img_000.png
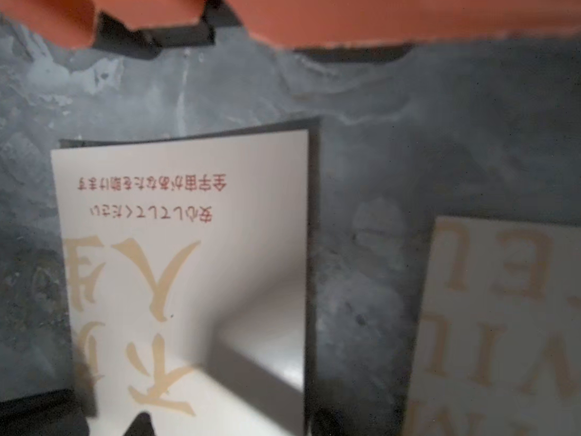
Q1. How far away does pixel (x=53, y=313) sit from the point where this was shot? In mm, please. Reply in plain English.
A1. Estimated at 127 mm.

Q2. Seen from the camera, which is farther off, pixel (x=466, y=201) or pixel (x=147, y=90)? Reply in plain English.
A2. Pixel (x=147, y=90) is more distant.

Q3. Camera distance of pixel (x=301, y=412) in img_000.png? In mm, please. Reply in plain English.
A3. Roughly 99 mm.

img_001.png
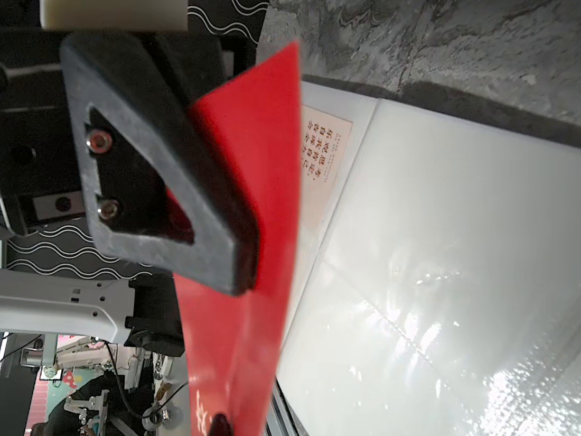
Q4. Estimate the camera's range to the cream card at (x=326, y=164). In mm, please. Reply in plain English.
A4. Roughly 332 mm from the viewpoint.

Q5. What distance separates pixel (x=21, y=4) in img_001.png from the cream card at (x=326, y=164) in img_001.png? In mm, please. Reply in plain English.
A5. Somewhere around 244 mm.

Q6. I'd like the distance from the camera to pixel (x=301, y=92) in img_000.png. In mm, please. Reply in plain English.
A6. Around 93 mm.

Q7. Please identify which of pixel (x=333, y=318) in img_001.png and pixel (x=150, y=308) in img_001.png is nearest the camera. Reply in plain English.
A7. Should be pixel (x=333, y=318) in img_001.png.

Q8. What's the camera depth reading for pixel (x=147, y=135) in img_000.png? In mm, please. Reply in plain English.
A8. Its depth is about 108 mm.

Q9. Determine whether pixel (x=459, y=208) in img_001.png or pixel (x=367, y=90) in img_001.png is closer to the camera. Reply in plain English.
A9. Pixel (x=459, y=208) in img_001.png, I think.

